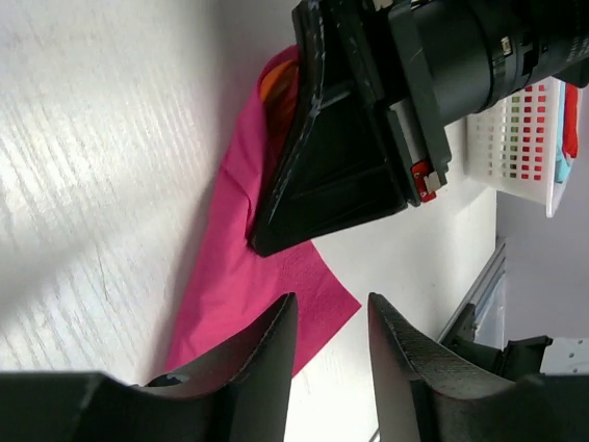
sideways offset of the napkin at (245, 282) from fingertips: left by 3.7 centimeters
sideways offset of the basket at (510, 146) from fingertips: right by 21.9 centimeters
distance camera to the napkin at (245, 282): 22.0 centimeters
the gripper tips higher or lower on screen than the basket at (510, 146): lower
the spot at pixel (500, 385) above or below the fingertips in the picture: below
